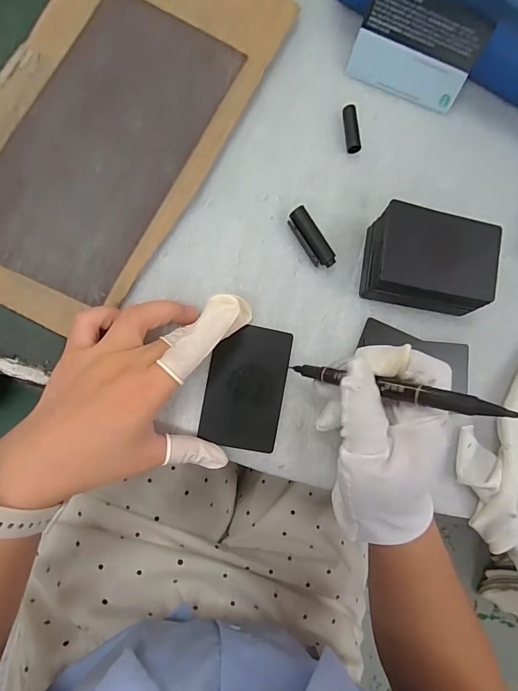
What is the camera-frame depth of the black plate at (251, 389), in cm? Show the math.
Edge pixels: (256, 325), (233, 448)
Real size parallel to the image plane ≈ 8.7 cm
Size in the image = √((256 - 233)² + (448 - 325)²) = 125 px
Focal length ≈ 380 px
Depth = focal length · real size / size in the image = 380 · 8.7 / 125 = 26.4 cm
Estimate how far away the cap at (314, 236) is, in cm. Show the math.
Edge pixels: (292, 210), (329, 268)
Real size parallel to the image plane ≈ 4.9 cm
Size in the image = √((329 - 292)² + (268 - 210)²) = 69 px
Depth = focal length · real size / size in the image = 380 · 4.9 / 69 = 27.0 cm
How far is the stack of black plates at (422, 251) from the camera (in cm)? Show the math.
Edge pixels: (364, 246), (497, 272)
Real size parallel to the image plane ≈ 9.7 cm
Size in the image = √((497 - 364)² + (272 - 246)²) = 136 px
Depth = focal length · real size / size in the image = 380 · 9.7 / 136 = 27.1 cm
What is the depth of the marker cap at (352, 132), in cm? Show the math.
Edge pixels: (347, 104), (354, 154)
Real size parallel to the image plane ≈ 3.6 cm
Size in the image = √((354 - 347)² + (154 - 104)²) = 50 px
Depth = focal length · real size / size in the image = 380 · 3.6 / 50 = 27.4 cm
